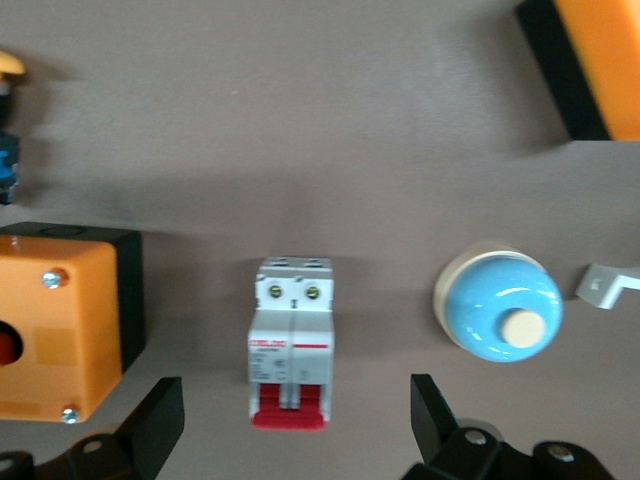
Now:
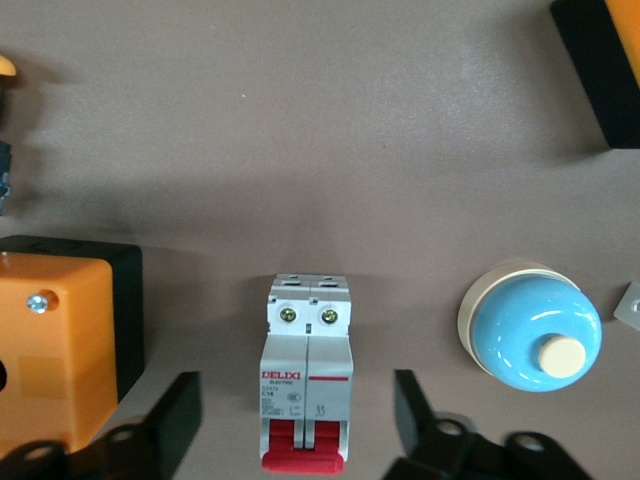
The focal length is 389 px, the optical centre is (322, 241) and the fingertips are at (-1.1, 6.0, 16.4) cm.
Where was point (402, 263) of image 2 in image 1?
[382, 246]
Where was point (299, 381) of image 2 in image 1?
[285, 348]
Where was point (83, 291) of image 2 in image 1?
[90, 270]
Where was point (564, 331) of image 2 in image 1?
[525, 306]
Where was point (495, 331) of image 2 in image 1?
[465, 307]
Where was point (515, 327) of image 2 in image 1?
[482, 303]
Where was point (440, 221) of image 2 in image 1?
[417, 207]
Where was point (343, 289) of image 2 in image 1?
[326, 269]
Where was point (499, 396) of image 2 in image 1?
[471, 368]
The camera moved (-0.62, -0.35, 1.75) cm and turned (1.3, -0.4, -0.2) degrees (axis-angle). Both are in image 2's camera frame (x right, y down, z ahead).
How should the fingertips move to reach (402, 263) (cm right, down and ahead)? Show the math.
Same point in image 1: (382, 246)
Lens distortion: small
Without the rotation = (382, 246) rotated by (-1.3, 0.4, 0.2) degrees = (385, 255)
Disparity in x = 385 - 402 = -17 px
Pixels from centre = 385 - 322 = 63 px
Depth = (focal length · move right - pixels from centre · move ahead) / disparity = (389 · (-0.62) - 63 · 1.75) / (-17) = (-241.18 - 110.25) / (-17) = -351.43 / (-17) = 20.7 cm
Right of the camera = (x - centre x) · depth / focal length = (402 - 322) · 20.7 / 389 = 4.3 cm
Down from the camera = (y - centre y) · depth / focal length = (263 - 241) · 20.7 / 389 = 1.2 cm
Offset = (right, down, depth) - fingertips = (4.3, 1.2, 20.7) - (-1.1, 6.0, 16.4) = (5.4, -4.8, 4.3) cm
Between the fingers? no
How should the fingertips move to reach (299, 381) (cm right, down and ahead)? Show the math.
Same point in image 1: (285, 348)
Lens distortion: small
Without the rotation = (285, 348) rotated by (-1.3, 0.4, 0.2) degrees = (287, 357)
Disparity in y = 357 - 381 = -24 px
Pixels from centre = 357 - 241 = 116 px
Depth = (focal length · move down - pixels from centre · move ahead) / disparity = (389 · (-0.35) - 116 · 1.75) / (-24) = (-136.15 - 203) / (-24) = -339.15 / (-24) = 14.1 cm
Right of the camera = (x - centre x) · depth / focal length = (299 - 322) · 14.1 / 389 = -0.8 cm
Down from the camera = (y - centre y) · depth / focal length = (381 - 241) · 14.1 / 389 = 5.1 cm
Offset = (right, down, depth) - fingertips = (-0.8, 5.1, 14.1) - (-1.1, 6.0, 16.4) = (0.3, -0.9, -2.3) cm
Between the fingers? maybe
